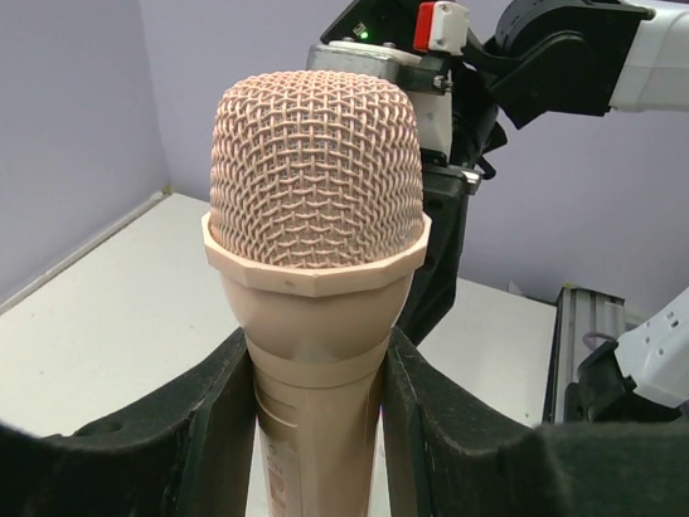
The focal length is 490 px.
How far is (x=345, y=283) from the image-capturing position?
0.093 meters

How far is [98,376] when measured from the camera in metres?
0.592

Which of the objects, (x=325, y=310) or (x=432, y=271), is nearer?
(x=325, y=310)

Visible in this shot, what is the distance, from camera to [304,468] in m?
0.126

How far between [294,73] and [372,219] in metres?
0.032

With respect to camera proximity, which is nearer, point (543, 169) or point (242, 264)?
point (242, 264)

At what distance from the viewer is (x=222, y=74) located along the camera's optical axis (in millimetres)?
796

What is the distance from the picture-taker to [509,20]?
29.8 centimetres

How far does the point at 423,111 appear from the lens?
227 mm

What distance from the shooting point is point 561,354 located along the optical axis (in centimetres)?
66.8

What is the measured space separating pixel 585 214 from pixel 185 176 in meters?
0.697

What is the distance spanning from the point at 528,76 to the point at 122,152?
73.8 centimetres

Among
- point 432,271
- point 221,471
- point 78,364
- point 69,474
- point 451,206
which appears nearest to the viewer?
point 69,474

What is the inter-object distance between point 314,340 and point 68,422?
557mm

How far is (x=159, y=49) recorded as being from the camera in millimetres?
811

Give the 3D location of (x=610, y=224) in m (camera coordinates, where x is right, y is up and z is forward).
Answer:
(0.379, 0.048, 0.702)

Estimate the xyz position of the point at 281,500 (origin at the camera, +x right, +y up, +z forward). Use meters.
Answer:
(-0.018, -0.068, 0.137)

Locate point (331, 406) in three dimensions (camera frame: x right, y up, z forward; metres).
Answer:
(-0.003, -0.036, 0.117)

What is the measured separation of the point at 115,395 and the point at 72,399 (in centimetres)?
4.7

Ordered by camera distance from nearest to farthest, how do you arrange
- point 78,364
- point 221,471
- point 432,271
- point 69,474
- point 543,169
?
1. point 69,474
2. point 221,471
3. point 432,271
4. point 78,364
5. point 543,169

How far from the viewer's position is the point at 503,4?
1.960 ft

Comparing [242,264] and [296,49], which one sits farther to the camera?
[296,49]

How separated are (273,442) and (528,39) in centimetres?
25.0
